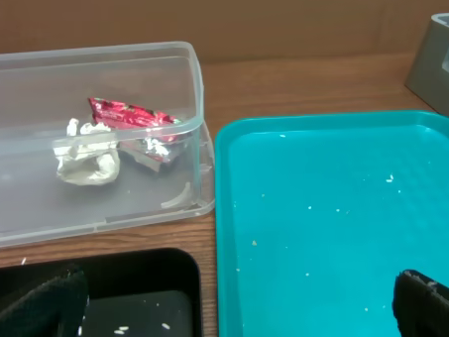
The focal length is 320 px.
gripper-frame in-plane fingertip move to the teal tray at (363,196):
right by 12.1 cm; down by 9.4 cm
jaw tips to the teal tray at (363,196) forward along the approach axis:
20.5 cm
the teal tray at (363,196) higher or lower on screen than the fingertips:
higher
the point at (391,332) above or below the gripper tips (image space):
below
